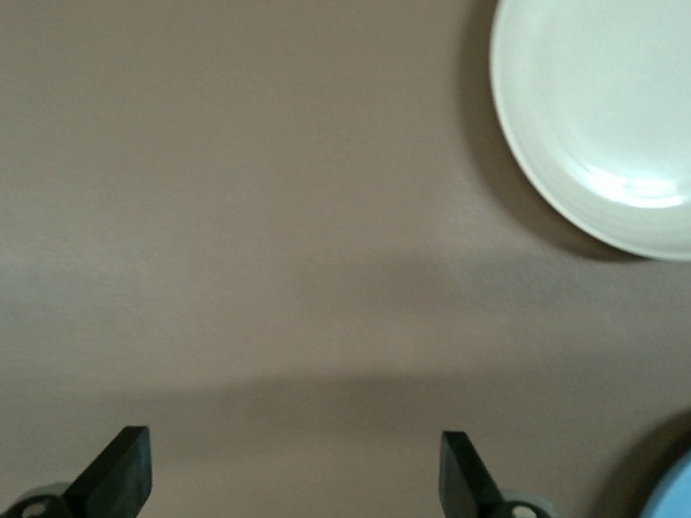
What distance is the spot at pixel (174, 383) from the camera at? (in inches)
around 10.1 inches

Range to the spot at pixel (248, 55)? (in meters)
around 0.267 meters

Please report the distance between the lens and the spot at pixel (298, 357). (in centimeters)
around 26.3 centimeters

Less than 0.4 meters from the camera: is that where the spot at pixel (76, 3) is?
yes

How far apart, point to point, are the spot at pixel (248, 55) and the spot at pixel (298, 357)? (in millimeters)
around 166 millimeters

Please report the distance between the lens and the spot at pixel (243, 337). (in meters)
around 0.261 meters

